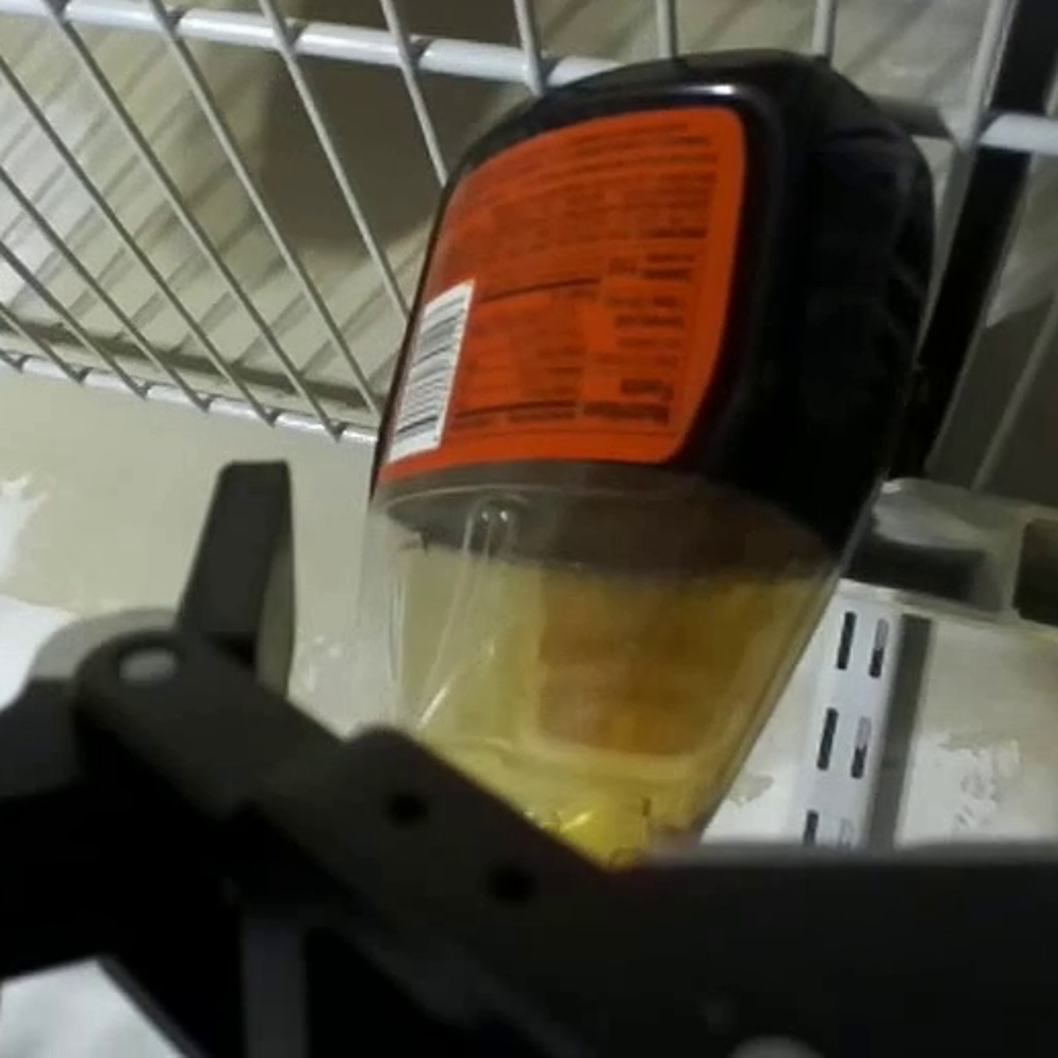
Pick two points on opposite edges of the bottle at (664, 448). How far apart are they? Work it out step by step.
True span ≈ 8.5 cm
Opposite edges: (397, 376), (868, 503)
Apparent span = √((868 - 397)² + (503 - 376)²) = 488 px
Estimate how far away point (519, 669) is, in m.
0.24
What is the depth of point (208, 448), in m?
0.55
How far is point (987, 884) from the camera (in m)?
0.09
